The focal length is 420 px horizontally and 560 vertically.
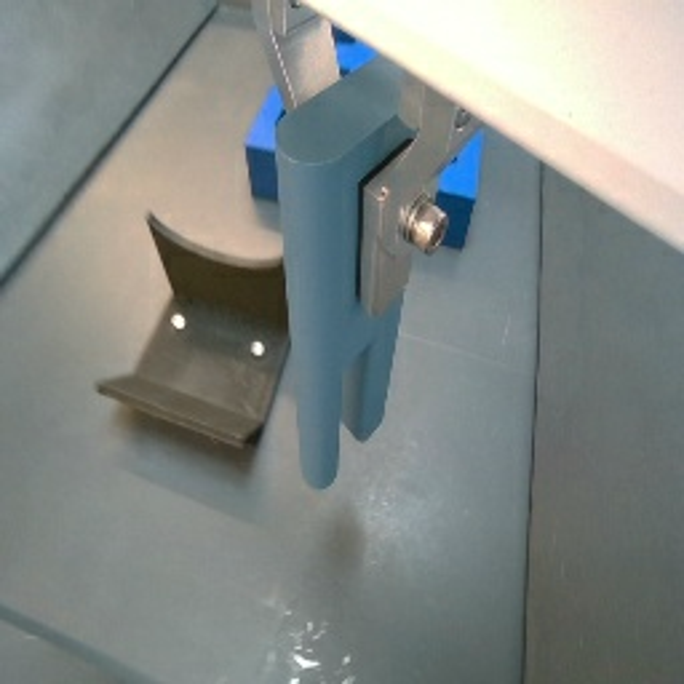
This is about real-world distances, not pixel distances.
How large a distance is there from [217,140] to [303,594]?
1.300 feet

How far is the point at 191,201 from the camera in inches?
17.83

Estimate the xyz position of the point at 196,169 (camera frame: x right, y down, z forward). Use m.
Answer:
(-0.158, -0.148, 0.476)

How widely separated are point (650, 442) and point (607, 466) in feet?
0.087

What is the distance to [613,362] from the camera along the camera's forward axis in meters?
0.299

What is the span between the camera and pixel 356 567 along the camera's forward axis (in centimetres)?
29.0

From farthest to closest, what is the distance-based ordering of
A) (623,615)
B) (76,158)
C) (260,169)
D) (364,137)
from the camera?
(76,158)
(260,169)
(623,615)
(364,137)

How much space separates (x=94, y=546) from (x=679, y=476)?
379 millimetres

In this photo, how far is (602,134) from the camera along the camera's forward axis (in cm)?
5.8

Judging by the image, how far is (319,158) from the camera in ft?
0.342

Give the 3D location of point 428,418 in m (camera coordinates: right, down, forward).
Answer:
(0.077, 0.047, 0.339)

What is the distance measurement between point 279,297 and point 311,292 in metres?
0.216

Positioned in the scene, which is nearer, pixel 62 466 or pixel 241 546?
pixel 241 546

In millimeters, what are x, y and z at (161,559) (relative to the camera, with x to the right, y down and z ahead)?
(-122, 115, 292)

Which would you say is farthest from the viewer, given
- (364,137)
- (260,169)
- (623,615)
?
(260,169)

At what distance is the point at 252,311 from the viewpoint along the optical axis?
36.3cm

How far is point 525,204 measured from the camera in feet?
1.469

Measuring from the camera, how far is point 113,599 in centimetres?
28.1

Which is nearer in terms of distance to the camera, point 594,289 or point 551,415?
point 551,415

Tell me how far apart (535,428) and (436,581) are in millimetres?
120

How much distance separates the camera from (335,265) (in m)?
0.127

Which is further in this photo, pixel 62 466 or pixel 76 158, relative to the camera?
pixel 76 158

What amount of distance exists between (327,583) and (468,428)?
0.143 metres
